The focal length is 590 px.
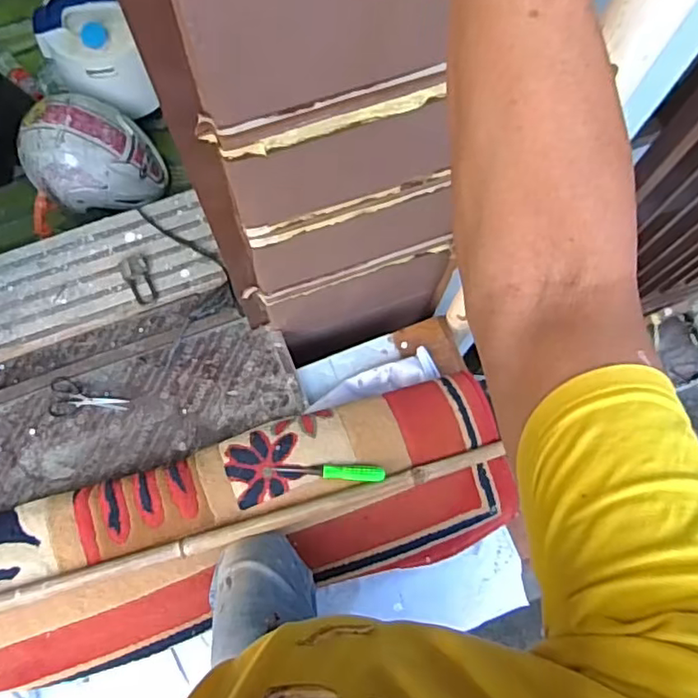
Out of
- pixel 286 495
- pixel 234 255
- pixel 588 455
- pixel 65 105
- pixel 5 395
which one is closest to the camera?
pixel 588 455

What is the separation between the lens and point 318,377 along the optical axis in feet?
3.568

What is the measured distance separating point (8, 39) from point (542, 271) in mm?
1950

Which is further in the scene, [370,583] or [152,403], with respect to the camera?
[152,403]

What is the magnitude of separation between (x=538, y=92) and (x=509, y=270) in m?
0.080

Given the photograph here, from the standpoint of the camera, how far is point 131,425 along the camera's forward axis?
103.2 centimetres

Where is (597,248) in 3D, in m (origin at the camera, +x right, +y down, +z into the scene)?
(0.115, -0.046, 0.284)

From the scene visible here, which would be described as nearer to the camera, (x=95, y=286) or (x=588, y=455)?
(x=588, y=455)

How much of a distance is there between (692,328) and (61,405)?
211.3 cm

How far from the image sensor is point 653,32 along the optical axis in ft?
1.613

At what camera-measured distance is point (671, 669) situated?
0.639 ft

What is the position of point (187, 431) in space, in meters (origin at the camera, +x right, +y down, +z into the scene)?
(-0.290, 0.151, 1.030)

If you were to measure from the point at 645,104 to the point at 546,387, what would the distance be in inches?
26.42

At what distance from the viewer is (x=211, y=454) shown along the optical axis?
943 mm

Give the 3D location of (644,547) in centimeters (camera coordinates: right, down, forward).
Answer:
(11.0, 7.5, 22.2)

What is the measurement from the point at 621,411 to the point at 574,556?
62 mm

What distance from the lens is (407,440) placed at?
0.934 m

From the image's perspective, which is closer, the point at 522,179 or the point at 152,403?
the point at 522,179

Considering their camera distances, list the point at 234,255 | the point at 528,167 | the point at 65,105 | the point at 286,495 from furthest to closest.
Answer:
the point at 65,105
the point at 286,495
the point at 234,255
the point at 528,167

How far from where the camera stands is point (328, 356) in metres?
1.120

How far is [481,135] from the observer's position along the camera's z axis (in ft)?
0.975

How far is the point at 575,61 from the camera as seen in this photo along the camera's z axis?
279 millimetres

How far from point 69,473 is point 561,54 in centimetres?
99.4
